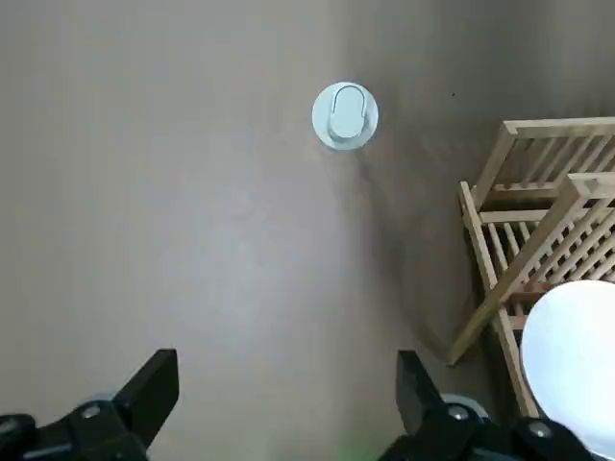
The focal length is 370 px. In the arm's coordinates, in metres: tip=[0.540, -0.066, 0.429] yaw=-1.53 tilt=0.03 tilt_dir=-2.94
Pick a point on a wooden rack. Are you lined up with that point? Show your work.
Wooden rack: at (552, 237)
Going straight down, the gripper lands at: (307, 224)
Offset right in the image ≈ 0.225 m
Offset up in the image ≈ 0.018 m (as if seen from straight overhead; perspective puts the point's pixel below the landing spot)
Image right, in the arm's axes = (cos(yaw), sin(yaw)) = (cos(-1.53), sin(-1.53)) = (0.041, -0.999)
Image up, in the arm's axes = (-sin(yaw), cos(yaw)) = (0.999, 0.041)
Move = offset right · image right + offset up · image up = 0.225 · (0.041, -0.999) + 0.018 · (0.999, 0.041) = (0.027, -0.224) m
Target = tip + move = (0.540, -0.066) + (0.027, -0.224) = (0.567, -0.290) m
Length of the move = √(0.027² + (-0.224)²) = 0.226 m
Lined up (within 0.02 m)? 0.226 ≥ 0.02, so no
